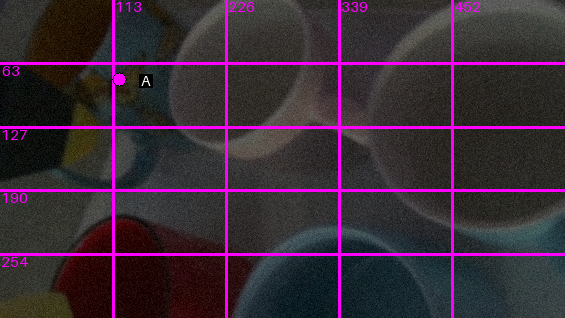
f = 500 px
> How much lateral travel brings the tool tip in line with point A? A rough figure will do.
left: 110 mm
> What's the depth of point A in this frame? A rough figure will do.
280 mm
